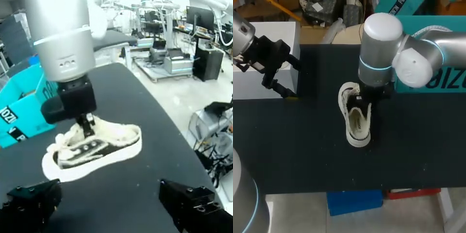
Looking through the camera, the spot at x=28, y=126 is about 40.3 cm away.
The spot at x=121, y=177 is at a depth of 30.0 cm.
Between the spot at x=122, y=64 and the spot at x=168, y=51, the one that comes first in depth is the spot at x=122, y=64.
